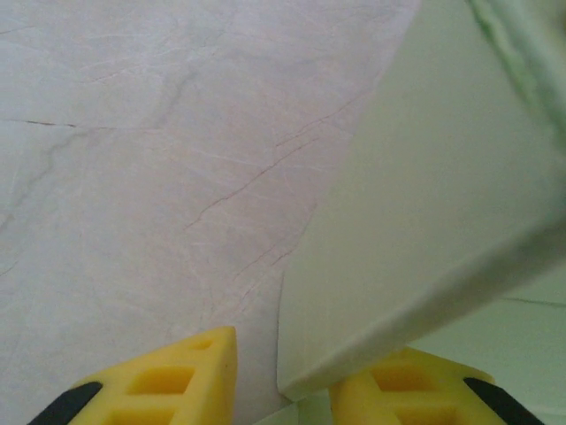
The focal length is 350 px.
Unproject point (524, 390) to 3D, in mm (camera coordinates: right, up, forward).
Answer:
(83, -60, 116)

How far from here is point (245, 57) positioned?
0.179 m

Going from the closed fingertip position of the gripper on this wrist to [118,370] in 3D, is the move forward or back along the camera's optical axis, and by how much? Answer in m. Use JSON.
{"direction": "back", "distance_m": 0.025}

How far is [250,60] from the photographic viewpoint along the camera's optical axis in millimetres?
178

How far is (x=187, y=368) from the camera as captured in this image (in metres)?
0.069

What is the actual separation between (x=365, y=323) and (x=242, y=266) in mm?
70

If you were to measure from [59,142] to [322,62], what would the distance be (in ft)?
0.439

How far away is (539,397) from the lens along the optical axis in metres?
0.116

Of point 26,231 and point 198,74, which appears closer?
point 26,231

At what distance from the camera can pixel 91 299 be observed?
0.106m

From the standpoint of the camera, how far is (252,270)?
121 millimetres

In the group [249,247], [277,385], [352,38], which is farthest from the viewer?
[352,38]

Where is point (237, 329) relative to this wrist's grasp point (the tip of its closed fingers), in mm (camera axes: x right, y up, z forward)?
(-14, -1, 17)

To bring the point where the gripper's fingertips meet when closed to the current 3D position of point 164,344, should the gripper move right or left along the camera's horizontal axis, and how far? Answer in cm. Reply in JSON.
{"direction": "left", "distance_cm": 3.5}

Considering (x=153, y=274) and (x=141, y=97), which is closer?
(x=153, y=274)

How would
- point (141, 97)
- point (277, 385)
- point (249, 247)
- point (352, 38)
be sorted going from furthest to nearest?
1. point (352, 38)
2. point (141, 97)
3. point (249, 247)
4. point (277, 385)

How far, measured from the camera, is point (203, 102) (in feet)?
0.514

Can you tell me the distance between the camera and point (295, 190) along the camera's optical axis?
0.464 ft

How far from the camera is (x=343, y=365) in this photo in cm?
6.6

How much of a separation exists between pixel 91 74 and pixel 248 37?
3.26 inches

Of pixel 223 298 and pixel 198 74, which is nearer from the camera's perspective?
pixel 223 298

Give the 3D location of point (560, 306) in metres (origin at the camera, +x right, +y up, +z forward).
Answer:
(0.107, -0.035, 0.131)

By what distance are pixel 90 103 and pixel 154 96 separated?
0.085 ft

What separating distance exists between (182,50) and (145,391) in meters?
0.157

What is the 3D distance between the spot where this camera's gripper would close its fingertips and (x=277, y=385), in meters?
0.019

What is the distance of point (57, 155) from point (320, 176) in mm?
102

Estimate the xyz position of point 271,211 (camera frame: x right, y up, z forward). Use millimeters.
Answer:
(-2, 1, 134)
